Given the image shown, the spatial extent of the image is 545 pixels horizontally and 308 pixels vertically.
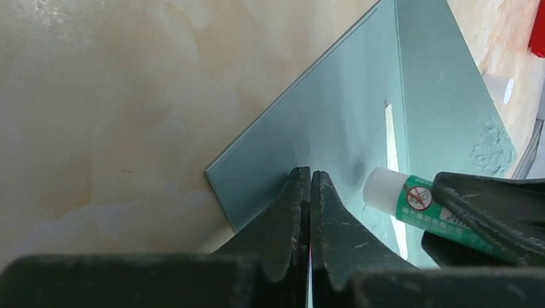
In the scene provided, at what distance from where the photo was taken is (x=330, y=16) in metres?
0.141

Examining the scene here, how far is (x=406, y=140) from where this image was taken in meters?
0.217

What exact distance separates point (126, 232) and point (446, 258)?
11.4cm

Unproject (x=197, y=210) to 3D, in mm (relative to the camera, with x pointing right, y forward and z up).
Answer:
(-20, 122, -15)

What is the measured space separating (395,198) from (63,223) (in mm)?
117

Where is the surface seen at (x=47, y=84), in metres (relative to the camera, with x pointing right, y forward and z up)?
(-0.041, 0.082, 0.013)

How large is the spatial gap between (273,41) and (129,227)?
0.063 meters

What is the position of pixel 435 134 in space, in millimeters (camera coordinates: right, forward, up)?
(84, 213, 10)

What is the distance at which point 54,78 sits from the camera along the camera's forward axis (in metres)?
0.082

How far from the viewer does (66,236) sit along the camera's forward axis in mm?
95

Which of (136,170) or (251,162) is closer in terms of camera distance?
(136,170)

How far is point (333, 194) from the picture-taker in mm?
117

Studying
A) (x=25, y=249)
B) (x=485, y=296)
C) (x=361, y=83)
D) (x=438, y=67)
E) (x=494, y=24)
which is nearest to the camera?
(x=485, y=296)

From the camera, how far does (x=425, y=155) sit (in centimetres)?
22.2

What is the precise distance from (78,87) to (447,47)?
0.156 metres

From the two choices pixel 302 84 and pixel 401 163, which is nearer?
pixel 302 84

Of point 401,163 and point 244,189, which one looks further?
point 401,163

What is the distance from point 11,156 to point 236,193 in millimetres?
62

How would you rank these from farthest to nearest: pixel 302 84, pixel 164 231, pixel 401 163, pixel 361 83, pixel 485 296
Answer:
pixel 401 163, pixel 361 83, pixel 302 84, pixel 164 231, pixel 485 296

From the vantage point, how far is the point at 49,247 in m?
0.092

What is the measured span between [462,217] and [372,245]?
76 millimetres

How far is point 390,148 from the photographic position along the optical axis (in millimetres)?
206

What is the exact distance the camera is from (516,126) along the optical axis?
0.500 metres
